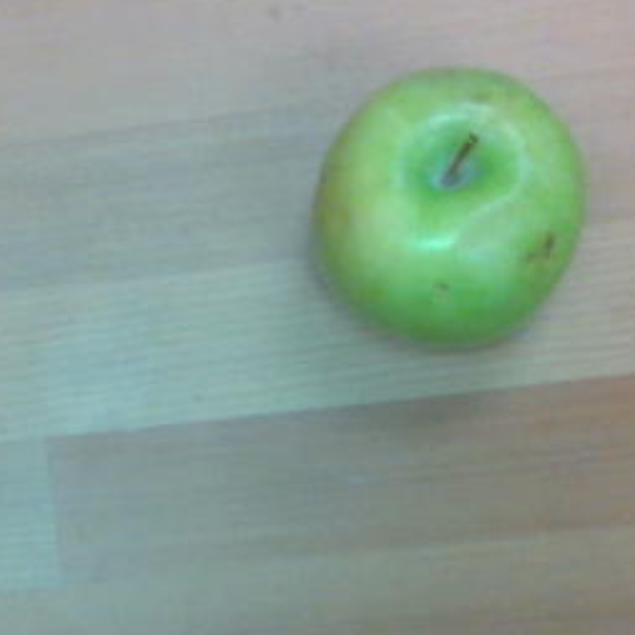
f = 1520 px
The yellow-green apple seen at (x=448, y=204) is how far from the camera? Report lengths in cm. About 36.9cm.
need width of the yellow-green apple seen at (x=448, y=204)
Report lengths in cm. About 6.5cm.
